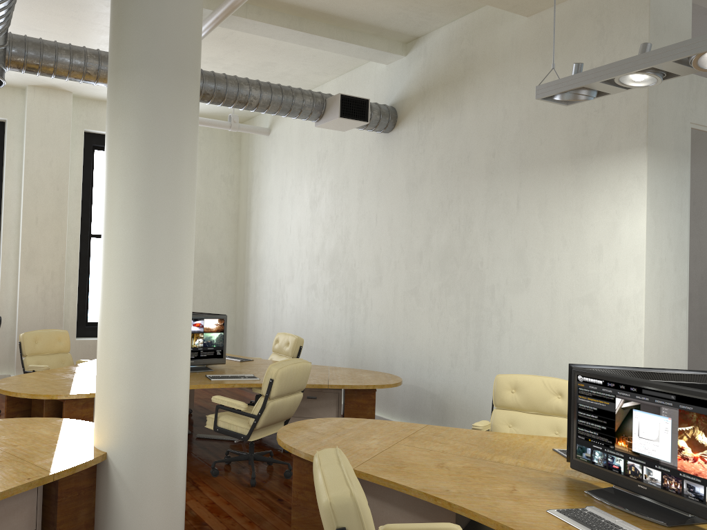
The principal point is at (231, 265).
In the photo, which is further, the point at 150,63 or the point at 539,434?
the point at 539,434

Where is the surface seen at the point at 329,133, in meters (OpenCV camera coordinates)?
(1.34, -1.79, 8.35)

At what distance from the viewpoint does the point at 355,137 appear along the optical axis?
782 cm

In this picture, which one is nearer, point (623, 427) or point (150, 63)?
point (623, 427)

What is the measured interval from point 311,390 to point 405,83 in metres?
3.68

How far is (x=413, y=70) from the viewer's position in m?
6.90

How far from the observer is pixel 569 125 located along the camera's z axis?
16.9ft

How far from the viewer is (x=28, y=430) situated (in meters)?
3.60

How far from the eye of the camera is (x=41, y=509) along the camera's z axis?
3.15 meters

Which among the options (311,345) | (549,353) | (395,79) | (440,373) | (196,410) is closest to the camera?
(549,353)

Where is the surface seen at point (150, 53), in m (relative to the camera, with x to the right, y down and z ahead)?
(-0.42, -1.11, 3.22)

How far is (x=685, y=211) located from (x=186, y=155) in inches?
159

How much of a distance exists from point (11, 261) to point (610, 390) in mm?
8129

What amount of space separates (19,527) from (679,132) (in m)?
5.36

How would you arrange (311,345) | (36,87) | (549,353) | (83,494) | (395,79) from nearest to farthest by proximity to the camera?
(83,494) < (549,353) < (395,79) < (311,345) < (36,87)

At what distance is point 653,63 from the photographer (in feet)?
10.7

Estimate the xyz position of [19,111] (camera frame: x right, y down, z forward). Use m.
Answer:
(-3.19, -2.32, 9.24)

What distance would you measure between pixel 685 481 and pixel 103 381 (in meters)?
2.65

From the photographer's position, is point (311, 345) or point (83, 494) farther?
point (311, 345)

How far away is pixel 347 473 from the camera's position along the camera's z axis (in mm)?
2128

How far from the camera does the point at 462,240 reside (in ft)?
20.2

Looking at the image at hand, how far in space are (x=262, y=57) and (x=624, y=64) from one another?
481 cm

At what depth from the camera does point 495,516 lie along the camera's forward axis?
8.21 ft
